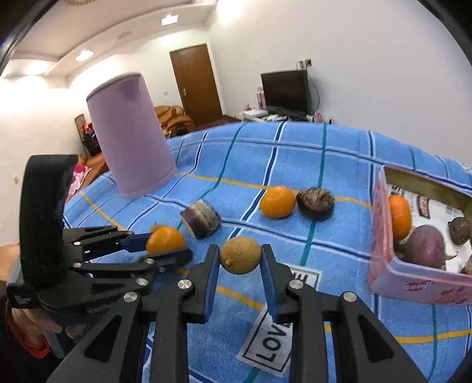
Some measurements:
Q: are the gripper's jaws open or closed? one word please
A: open
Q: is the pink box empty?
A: no, it has some round fruits in it.
Q: Which one is more distant from the lens: the cut purple-brown chunk at pixel (201, 218) or the pink box at pixel (380, 236)?
A: cut purple-brown chunk
Q: camera to the round yellow-brown fruit at pixel (240, 255) distance pls
I need it in inches. Round it.
A: 4
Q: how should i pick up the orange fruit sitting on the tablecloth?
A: grip it gently around its sides so you don't squash it or send it rolling.
